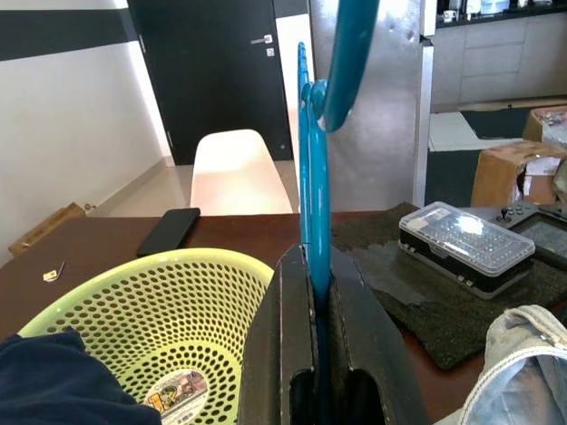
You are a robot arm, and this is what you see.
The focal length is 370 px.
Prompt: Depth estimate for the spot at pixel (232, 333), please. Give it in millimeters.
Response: It's roughly 443 millimeters from the lens.

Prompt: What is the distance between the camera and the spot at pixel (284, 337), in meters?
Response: The spot at pixel (284, 337) sits about 0.068 meters away.

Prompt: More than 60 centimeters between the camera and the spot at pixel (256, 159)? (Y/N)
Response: Y

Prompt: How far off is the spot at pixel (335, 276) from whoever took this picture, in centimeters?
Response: Estimated at 8.2 centimeters.

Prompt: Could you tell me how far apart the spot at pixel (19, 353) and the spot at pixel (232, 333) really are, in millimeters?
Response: Best guess: 208 millimeters.

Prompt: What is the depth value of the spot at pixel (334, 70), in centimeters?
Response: It's about 6.1 centimeters away.

